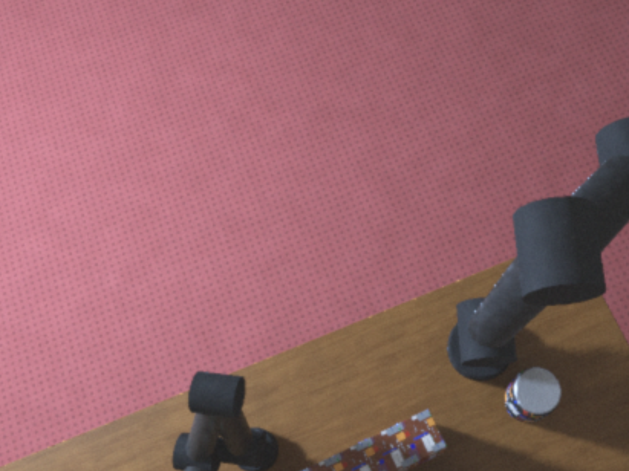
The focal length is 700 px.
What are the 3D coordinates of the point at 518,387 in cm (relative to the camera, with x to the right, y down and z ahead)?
(31.7, 23.8, 106.9)

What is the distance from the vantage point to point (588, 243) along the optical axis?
0.694 m

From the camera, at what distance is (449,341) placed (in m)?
1.201

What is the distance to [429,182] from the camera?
224.1cm

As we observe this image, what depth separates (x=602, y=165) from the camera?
786 mm

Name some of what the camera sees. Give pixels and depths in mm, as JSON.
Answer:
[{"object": "jar", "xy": [533, 395], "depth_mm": 1062}]

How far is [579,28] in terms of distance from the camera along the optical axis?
2.361 meters

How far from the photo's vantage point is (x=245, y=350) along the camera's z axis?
2.136 m

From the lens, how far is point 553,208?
27.78 inches

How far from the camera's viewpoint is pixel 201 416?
3.199 ft
